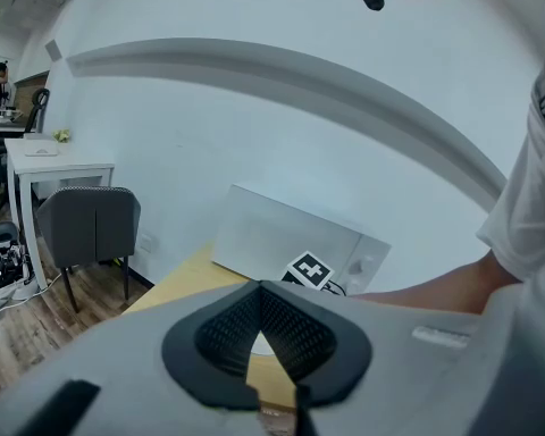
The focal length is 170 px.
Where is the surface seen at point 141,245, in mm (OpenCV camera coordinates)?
(-837, 200, 923)

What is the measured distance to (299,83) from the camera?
0.601m

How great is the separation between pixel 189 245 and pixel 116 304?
65.2cm

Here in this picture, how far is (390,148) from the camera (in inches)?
24.89

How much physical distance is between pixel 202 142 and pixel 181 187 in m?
0.256

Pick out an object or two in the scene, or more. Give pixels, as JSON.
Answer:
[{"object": "grey chair", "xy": [86, 229]}, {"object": "white desk", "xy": [47, 161]}]

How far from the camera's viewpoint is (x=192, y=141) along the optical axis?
713mm

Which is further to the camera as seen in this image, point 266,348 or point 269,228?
point 269,228

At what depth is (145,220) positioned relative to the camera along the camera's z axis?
867 mm

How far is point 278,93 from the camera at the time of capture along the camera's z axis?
62.3 centimetres

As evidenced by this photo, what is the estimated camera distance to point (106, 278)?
860mm

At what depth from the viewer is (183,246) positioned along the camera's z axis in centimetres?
87.0

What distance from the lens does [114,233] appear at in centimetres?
54.5

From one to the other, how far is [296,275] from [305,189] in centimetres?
51.1

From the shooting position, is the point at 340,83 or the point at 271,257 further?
the point at 340,83

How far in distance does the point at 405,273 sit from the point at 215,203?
102.1cm

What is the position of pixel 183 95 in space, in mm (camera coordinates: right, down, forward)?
(-436, -607, 656)

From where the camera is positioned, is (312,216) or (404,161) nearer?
(312,216)
